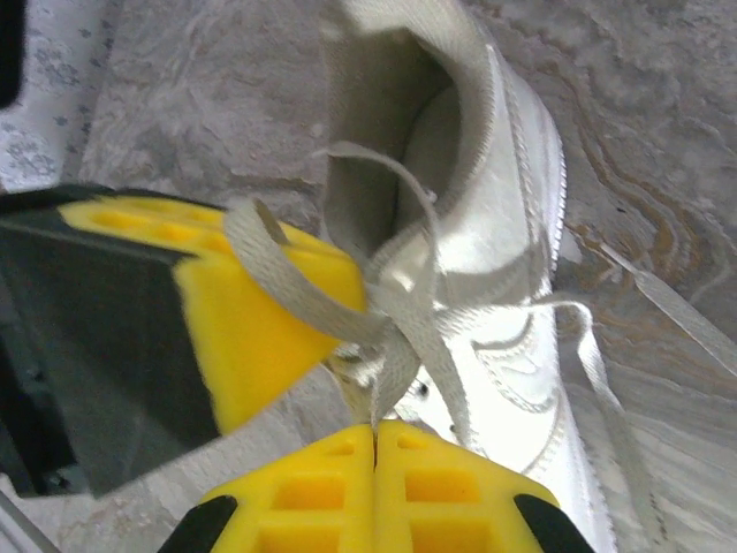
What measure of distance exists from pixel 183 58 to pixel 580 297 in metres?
0.416

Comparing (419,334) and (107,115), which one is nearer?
(419,334)

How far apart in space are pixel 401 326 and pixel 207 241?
46mm

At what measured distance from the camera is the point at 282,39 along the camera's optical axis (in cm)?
34.6

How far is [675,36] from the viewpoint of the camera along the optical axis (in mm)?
194

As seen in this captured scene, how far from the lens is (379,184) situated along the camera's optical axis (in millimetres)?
178

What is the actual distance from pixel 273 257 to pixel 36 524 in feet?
1.644

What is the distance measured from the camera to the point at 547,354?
14.2 centimetres

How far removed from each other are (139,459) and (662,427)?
0.179 metres

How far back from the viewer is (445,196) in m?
0.127

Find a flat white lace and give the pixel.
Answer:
(392,369)

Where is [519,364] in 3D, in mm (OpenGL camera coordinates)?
(44, -26, -133)

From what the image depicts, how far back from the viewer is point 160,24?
0.465 meters

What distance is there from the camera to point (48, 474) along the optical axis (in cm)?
10.0

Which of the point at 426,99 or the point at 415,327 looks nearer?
the point at 415,327

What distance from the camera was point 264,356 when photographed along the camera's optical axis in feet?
0.279

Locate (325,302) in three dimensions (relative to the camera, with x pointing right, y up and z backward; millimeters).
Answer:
(-9, -5, -91)

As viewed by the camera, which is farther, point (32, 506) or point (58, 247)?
point (32, 506)
